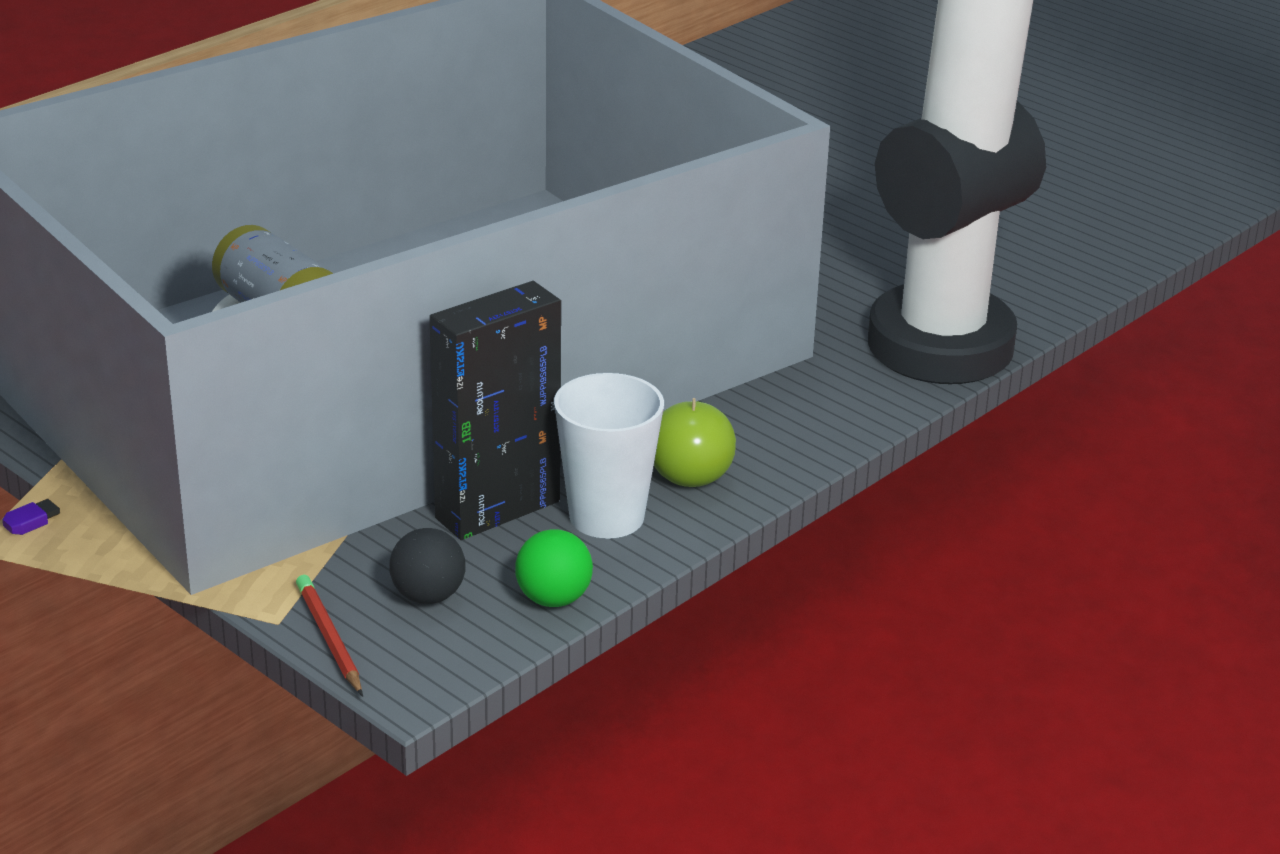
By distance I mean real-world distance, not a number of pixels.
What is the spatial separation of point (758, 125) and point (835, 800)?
1183mm

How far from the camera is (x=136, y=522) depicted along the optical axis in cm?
173.6

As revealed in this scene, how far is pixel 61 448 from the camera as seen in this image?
1.827 meters

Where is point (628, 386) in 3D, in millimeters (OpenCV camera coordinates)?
(-9, -31, 1763)

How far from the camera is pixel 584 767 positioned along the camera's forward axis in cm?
290.5

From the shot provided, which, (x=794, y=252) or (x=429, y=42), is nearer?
(x=794, y=252)

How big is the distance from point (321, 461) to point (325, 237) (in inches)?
17.80

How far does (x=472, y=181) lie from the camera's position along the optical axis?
7.174 feet

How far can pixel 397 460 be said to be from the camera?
1.754 meters

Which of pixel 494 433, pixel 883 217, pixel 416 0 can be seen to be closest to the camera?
pixel 494 433

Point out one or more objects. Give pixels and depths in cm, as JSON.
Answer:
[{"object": "box", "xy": [495, 408], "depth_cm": 171.3}, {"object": "plug", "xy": [30, 516], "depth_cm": 174.9}]

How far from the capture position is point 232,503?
167.4 cm

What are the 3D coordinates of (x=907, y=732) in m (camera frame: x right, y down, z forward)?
(0.346, 0.396, 2.978)

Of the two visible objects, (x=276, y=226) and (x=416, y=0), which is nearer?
(x=276, y=226)

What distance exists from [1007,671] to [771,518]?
4.526ft

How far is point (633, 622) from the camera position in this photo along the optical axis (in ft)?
5.585

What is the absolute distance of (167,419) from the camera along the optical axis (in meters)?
1.615

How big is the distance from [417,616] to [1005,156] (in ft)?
2.038
